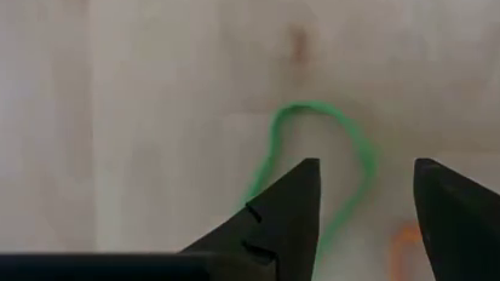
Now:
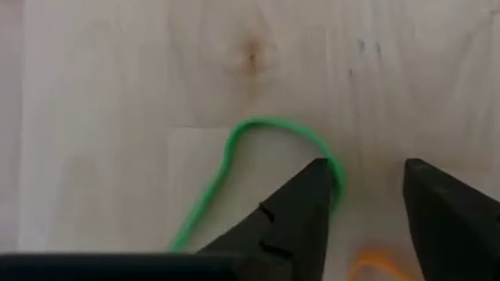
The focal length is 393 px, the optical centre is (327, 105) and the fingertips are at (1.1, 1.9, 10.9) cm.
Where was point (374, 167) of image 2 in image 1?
[411, 148]
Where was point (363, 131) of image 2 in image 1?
[403, 114]
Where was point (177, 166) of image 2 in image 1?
[231, 147]
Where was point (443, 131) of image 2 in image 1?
[478, 115]
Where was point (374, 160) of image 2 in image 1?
[412, 142]
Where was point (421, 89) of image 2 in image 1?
[457, 75]
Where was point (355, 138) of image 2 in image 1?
[395, 121]
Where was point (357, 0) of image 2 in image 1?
out of view
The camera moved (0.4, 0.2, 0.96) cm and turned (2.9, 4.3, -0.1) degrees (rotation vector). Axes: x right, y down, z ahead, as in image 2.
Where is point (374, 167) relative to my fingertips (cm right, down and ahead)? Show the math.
Same point in image 1: (411, 148)
Lens distortion: small
Corrected for the turn = (411, 148) rotated by (-2.9, -4.3, 0.1) degrees = (381, 168)
Disparity in x = 381 - 374 = 7 px, too small to triangulate
Depth by eye: about 11.2 cm
Right of the camera = (x - centre x) * depth / focal length = (374 - 327) * 11.2 / 393 = 1.3 cm
Down from the camera = (y - centre y) * depth / focal length = (167 - 105) * 11.2 / 393 = 1.8 cm
Offset = (right, down, depth) - fingertips = (1.3, 1.8, 11.2) - (1.1, 1.9, 10.9) = (0.2, -0.1, 0.3) cm
If I closed now, would that point be between the fingertips? yes
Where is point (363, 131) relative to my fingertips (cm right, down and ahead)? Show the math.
Same point in image 1: (403, 114)
Lens distortion: small
Corrected for the turn = (403, 114) rotated by (-2.9, -4.3, 0.1) degrees = (373, 134)
Disparity in x = 373 - 363 = 10 px
Pixels from centre = 373 - 327 = 46 px
Depth = (focal length * move right - pixels from centre * move ahead) / disparity = (393 * 0.4 - 46 * 0.96) / 10 = (157.2 - 44.16) / 10 = 113.04 / 10 = 11.3 cm
Right of the camera = (x - centre x) * depth / focal length = (363 - 327) * 11.3 / 393 = 1.0 cm
Down from the camera = (y - centre y) * depth / focal length = (131 - 105) * 11.3 / 393 = 0.7 cm
Offset = (right, down, depth) - fingertips = (1.0, 0.7, 11.3) - (1.1, 1.9, 10.9) = (-0.1, -1.2, 0.4) cm
If I closed now, would that point be between the fingertips? maybe
